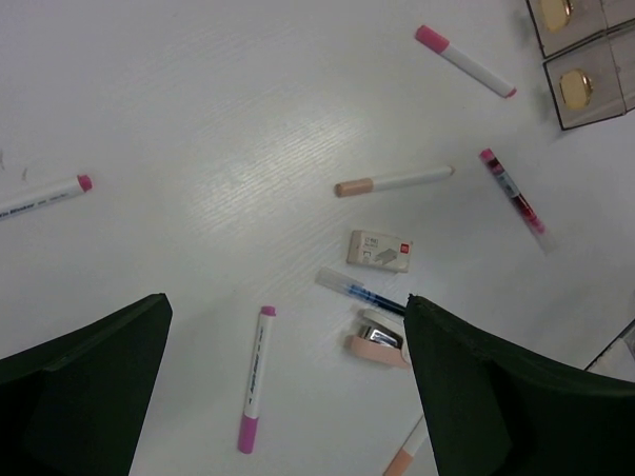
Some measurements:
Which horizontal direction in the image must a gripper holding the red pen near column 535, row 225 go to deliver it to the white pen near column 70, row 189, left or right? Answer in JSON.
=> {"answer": "left"}
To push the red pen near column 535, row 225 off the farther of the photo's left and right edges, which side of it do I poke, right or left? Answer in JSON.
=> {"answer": "right"}
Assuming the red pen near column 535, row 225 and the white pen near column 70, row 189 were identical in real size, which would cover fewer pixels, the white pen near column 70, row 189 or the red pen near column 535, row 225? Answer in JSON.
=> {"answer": "the red pen"}
